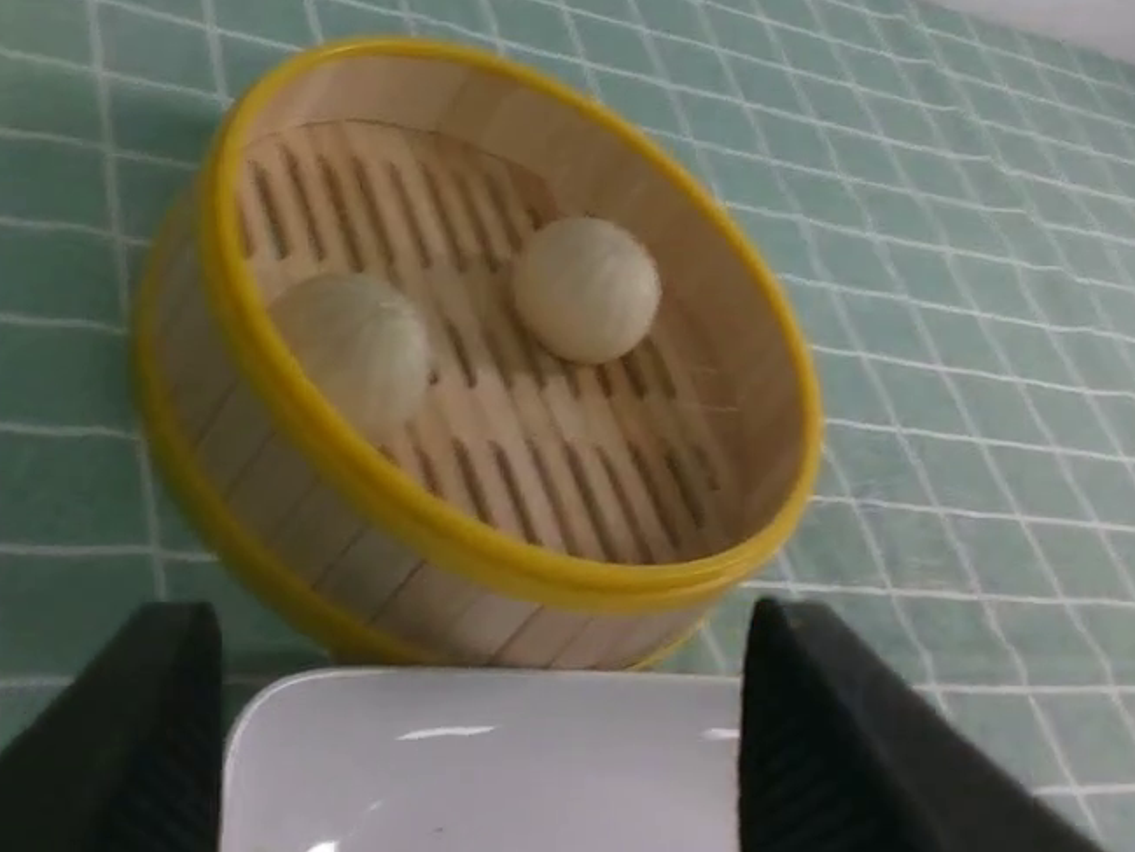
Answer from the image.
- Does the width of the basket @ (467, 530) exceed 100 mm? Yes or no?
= yes
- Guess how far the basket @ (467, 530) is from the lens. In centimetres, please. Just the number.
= 40.3
